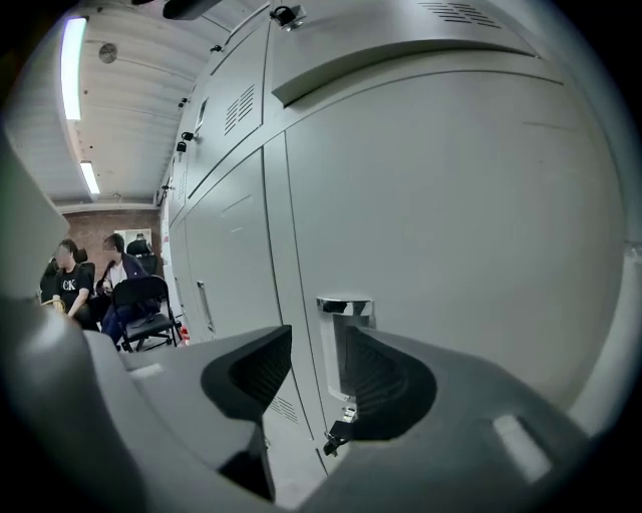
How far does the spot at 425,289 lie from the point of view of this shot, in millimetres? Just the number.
74
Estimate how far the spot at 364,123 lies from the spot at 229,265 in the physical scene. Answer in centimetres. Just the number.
19.8
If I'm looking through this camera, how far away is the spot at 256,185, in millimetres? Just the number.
134
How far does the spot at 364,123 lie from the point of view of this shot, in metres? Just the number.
0.079
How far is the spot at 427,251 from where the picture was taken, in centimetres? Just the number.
7.2
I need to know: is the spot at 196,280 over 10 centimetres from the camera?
Yep.
